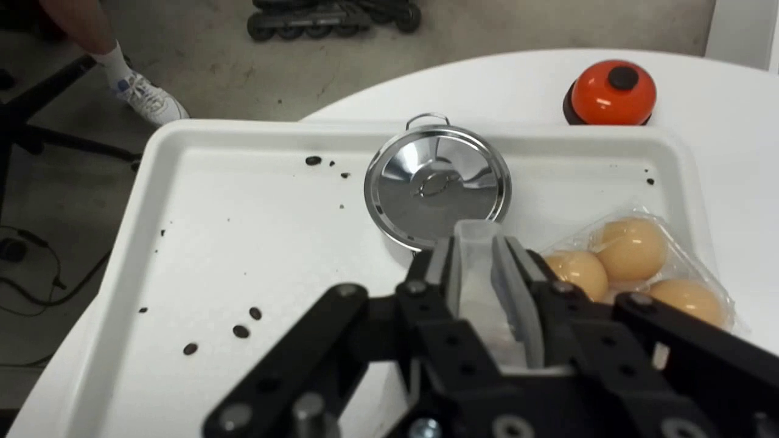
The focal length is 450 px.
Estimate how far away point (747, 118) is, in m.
0.385
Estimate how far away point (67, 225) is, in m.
1.298
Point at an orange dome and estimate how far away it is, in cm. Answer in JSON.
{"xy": [614, 93], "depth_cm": 36.4}
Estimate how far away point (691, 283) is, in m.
0.285
